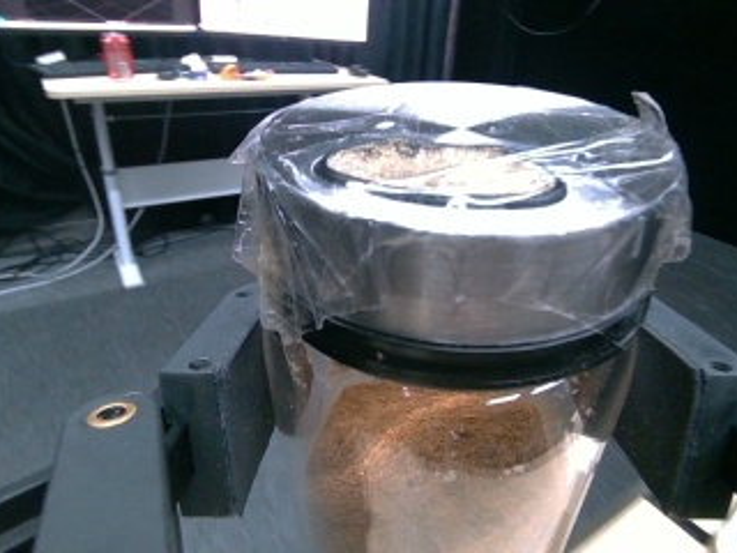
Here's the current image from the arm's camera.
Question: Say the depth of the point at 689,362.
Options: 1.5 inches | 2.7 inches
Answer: 2.7 inches

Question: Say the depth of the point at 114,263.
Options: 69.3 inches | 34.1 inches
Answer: 69.3 inches

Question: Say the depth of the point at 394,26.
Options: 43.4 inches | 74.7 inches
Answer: 74.7 inches

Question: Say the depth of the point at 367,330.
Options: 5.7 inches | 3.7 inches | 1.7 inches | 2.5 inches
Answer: 2.5 inches

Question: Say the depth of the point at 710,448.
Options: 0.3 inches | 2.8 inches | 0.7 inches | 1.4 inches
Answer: 2.8 inches

